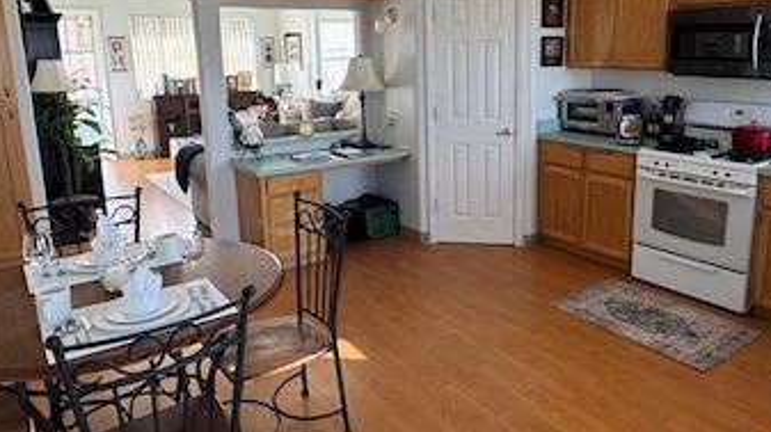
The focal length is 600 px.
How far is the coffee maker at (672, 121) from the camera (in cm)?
422.7
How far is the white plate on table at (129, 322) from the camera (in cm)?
179.5
